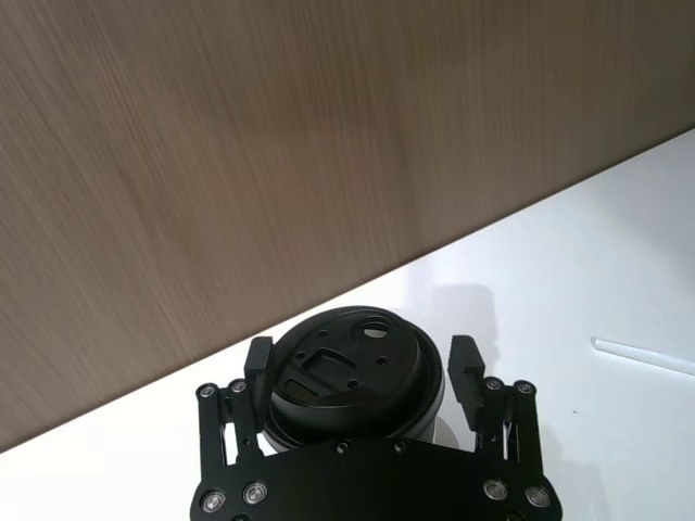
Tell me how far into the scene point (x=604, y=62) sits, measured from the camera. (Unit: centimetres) About 47.2 centimetres.
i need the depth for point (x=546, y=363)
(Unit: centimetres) 27.8 centimetres.
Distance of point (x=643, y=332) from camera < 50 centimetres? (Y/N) Y
